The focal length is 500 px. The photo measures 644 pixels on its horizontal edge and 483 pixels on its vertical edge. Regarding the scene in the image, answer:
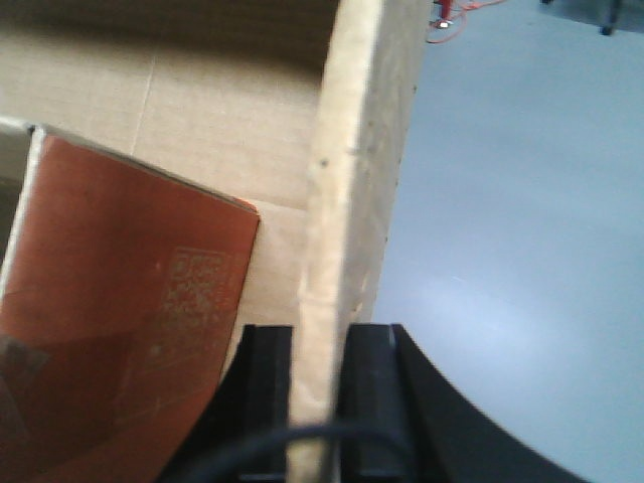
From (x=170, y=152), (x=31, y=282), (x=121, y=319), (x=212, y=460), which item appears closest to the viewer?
(x=212, y=460)

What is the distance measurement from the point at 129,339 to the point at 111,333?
1.2 centimetres

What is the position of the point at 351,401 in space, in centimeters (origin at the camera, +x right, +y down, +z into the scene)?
(0.5, 3.2, 8.9)

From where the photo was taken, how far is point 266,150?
271 mm

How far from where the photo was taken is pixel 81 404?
17.3 cm

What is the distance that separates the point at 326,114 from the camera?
0.333 ft

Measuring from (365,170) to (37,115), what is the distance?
26.5cm

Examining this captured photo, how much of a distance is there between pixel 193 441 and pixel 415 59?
0.516 ft

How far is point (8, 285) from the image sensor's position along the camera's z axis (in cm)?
13.4

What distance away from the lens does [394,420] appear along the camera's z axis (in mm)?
85

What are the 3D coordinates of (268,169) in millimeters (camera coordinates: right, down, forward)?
(-29, -30, 270)

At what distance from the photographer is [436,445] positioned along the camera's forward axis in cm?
6.9

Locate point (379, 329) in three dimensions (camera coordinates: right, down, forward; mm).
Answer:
(13, 23, 108)

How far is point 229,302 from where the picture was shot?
25.9cm

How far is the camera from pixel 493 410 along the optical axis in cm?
104.7

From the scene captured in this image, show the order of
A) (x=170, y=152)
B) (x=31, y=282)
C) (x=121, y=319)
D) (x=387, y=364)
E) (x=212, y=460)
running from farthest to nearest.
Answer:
(x=170, y=152) > (x=121, y=319) > (x=31, y=282) > (x=387, y=364) > (x=212, y=460)

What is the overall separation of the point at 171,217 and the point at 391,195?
0.09 metres

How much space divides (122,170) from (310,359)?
0.11 metres

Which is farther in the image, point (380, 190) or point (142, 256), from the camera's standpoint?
point (142, 256)

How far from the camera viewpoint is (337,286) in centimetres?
9.8

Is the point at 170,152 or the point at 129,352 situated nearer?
the point at 129,352

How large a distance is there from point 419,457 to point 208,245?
17.1cm
